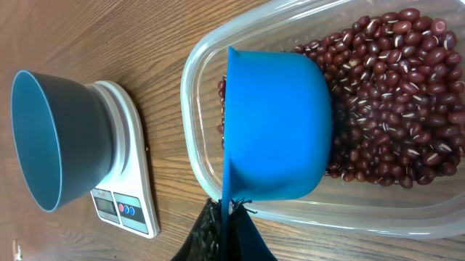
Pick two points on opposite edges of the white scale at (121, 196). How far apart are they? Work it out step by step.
Actual span ≈ 21.7 cm
Edge pixels: (102, 81), (128, 230)
Span in the image = √((128 − 102)² + (230 − 81)²) = 151 px
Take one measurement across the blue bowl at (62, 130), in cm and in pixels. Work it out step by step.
Actual span ≈ 13.6 cm
Edge pixels: (50, 76), (75, 199)
Span in the image = √((75 − 50)² + (199 − 76)²) = 126 px
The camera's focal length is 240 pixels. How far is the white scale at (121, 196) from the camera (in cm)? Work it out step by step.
Distance from the camera = focal length × actual span / span in the image = 240 × 21.7 / 151 = 34.5 cm
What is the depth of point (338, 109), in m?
0.144
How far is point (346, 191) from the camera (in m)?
0.175
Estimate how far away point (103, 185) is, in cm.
35.7
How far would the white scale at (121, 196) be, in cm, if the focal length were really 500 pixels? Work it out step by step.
Distance from the camera = focal length × actual span / span in the image = 500 × 21.7 / 151 = 71.9 cm
